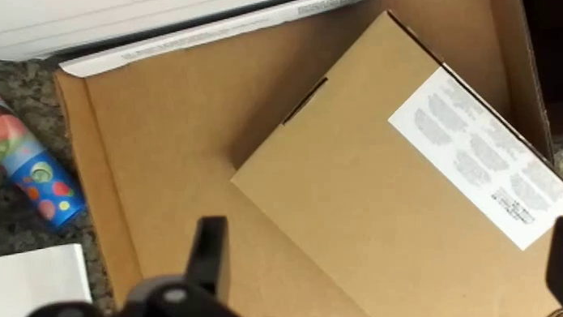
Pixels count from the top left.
Depth to the spot at (430,41), please. Measure in inches.

That's 17.3 inches.

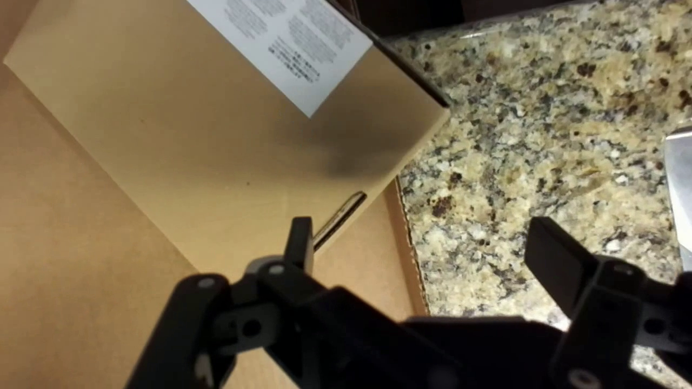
Depth to the spot at (52,82), please. Measure in inches.

That's 9.6 inches.

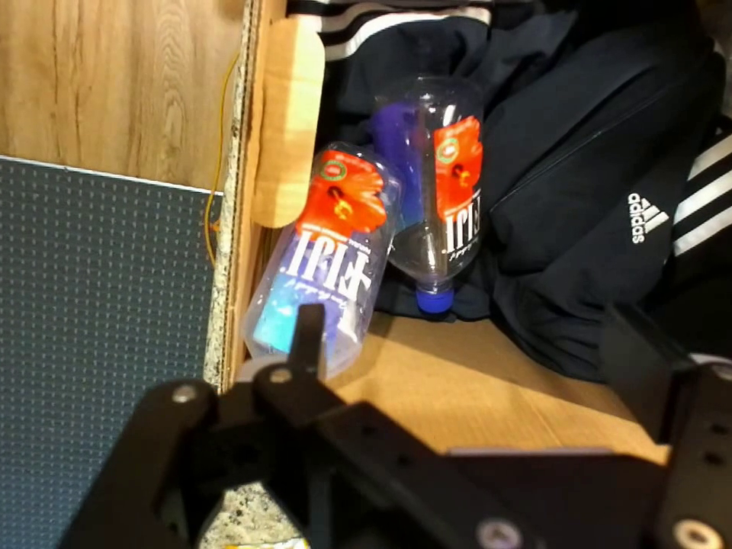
Depth to the spot at (62,154), please. Measure in inches.

That's 52.6 inches.

